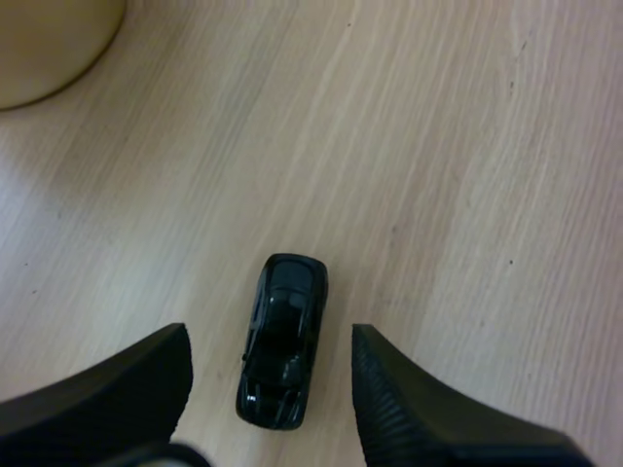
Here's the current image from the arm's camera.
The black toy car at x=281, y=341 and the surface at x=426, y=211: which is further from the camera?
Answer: The surface at x=426, y=211 is more distant.
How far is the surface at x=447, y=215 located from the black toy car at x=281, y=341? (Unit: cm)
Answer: I get 9.1 cm.
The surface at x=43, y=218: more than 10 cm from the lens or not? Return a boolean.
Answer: True
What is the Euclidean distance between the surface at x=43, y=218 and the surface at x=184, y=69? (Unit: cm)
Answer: My estimate is 9.8 cm.
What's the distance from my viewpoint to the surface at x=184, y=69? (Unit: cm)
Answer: Roughly 18.7 cm from the viewpoint.
